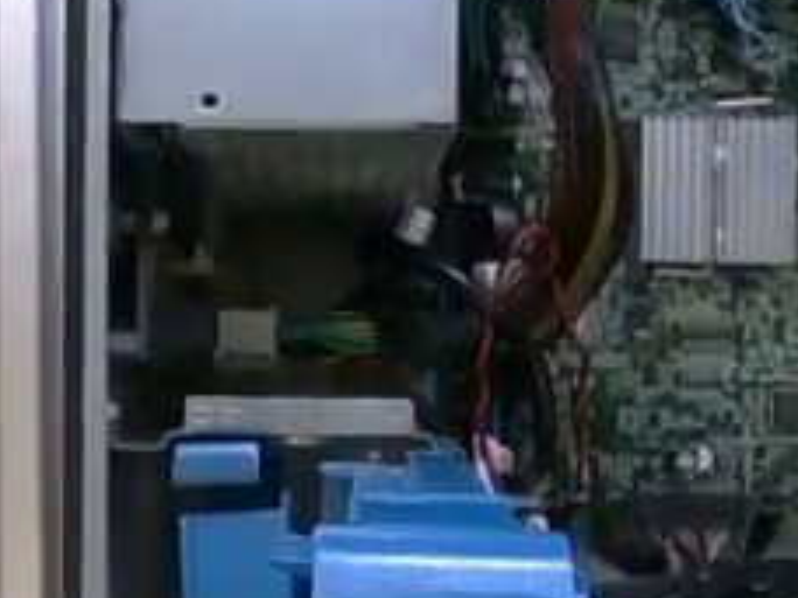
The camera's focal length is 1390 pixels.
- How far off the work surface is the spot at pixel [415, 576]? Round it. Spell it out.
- Twelve inches.
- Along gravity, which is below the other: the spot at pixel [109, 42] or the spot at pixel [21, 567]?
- The spot at pixel [21, 567].
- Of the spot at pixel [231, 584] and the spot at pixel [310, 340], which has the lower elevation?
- The spot at pixel [310, 340].
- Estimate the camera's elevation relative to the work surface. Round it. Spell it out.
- Sixteen inches.
